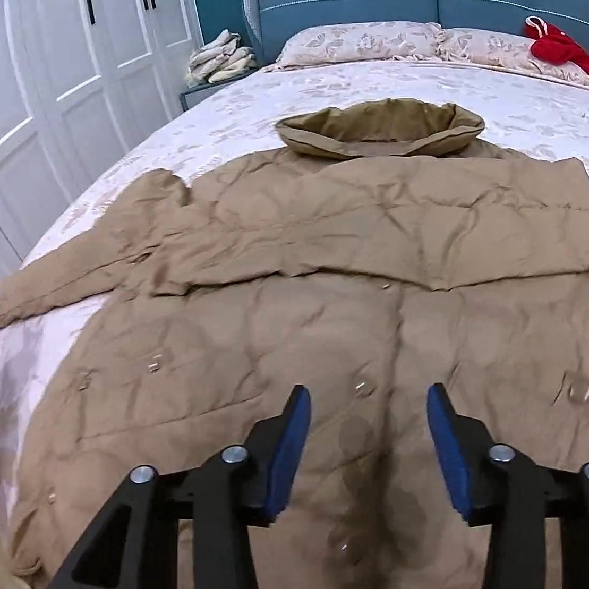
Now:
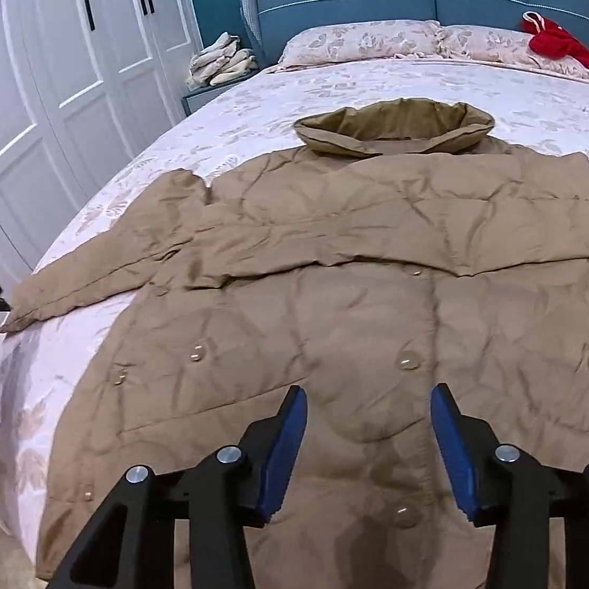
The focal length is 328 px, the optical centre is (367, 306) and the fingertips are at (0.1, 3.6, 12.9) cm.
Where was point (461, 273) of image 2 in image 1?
[434, 287]
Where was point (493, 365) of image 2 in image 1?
[458, 394]
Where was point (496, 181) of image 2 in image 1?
[481, 187]
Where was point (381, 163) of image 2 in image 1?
[359, 165]
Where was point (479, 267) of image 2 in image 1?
[456, 281]
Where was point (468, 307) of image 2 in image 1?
[437, 326]
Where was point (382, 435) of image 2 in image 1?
[328, 466]
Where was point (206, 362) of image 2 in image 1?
[162, 373]
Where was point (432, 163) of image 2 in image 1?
[413, 166]
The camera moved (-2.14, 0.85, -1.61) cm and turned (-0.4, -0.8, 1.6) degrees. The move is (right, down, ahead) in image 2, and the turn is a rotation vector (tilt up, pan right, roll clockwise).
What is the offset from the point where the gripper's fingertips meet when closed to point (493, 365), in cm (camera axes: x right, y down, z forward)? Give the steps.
In image 1: (458, 394)
Lens distortion: too large to triangulate
Estimated depth ≈ 16.9 cm
Right of the camera ≈ 6.9 cm
Down from the camera ≈ 3.3 cm
Offset = (right, down, depth) − fingertips = (6.9, 3.3, 16.9) − (0.1, 3.6, 12.9) = (6.8, -0.3, 4.0) cm
Between the fingers? no
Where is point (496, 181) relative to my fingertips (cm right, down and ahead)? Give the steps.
In image 1: (481, 187)
Lens distortion: too large to triangulate
Estimated depth ≈ 27.6 cm
Right of the camera ≈ 12.2 cm
Down from the camera ≈ -11.7 cm
Offset = (right, down, depth) − fingertips = (12.2, -11.7, 27.6) − (0.1, 3.6, 12.9) = (12.1, -15.3, 14.7) cm
Between the fingers? no
